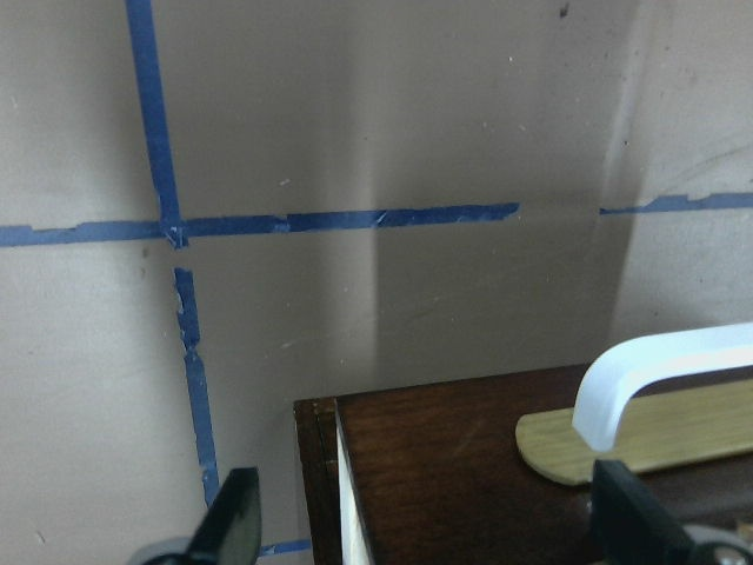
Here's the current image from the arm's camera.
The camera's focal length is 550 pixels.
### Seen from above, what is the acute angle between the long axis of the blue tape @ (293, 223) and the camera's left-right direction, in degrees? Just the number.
1

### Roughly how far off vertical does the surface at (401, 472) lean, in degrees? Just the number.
0

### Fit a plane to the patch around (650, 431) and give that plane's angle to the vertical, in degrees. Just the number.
6

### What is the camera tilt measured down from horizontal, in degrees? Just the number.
62

